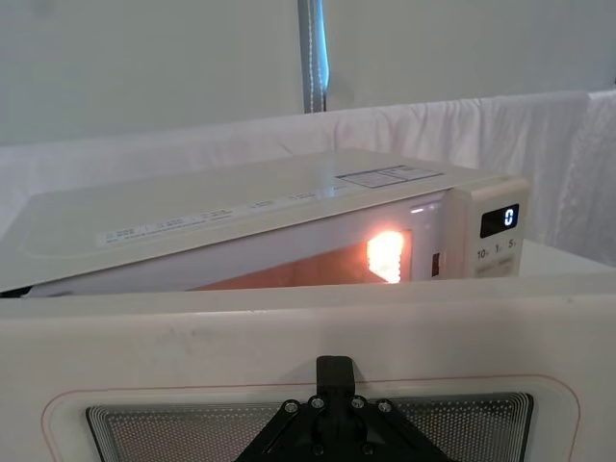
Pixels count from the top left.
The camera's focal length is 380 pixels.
<question>Any door in view? Write 1 for yes and 0 for no.</question>
<answer>1</answer>
<question>Depth to the spot at pixel (x=271, y=204), please. I need it in mm. Reply in plain English.</question>
<answer>The distance from the camera to the spot at pixel (x=271, y=204) comes out to 321 mm.</answer>
<question>Check whether the camera can see a display. Write 1 for yes and 0 for no.</question>
<answer>1</answer>
